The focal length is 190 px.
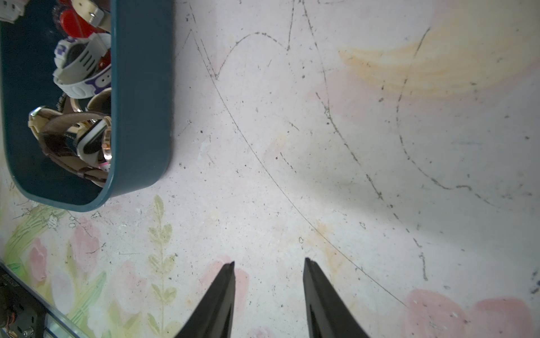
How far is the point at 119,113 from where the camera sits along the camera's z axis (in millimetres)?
137

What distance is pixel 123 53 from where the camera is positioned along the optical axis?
13.6cm

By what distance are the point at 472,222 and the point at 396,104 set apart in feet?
0.293

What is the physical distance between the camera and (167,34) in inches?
7.22

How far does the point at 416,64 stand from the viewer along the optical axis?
0.131 metres

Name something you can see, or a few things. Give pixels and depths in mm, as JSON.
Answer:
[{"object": "box", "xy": [140, 102], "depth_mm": 156}]

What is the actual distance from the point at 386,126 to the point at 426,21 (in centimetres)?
6.8

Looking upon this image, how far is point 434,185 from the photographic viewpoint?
13.2 cm

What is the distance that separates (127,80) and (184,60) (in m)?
0.069

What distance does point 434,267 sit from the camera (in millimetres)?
134

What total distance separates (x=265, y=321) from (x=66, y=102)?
1.007 ft

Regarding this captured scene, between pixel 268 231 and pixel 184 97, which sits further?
pixel 184 97

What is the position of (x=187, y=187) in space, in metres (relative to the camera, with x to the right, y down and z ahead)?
(-0.085, 0.022, 0.201)

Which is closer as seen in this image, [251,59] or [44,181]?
[251,59]

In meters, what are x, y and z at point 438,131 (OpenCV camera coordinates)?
(0.117, -0.022, 0.129)

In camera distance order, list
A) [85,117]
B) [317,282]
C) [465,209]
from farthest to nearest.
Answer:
1. [85,117]
2. [465,209]
3. [317,282]

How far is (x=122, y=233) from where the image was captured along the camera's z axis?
0.778 feet

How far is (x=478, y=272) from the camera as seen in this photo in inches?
4.98
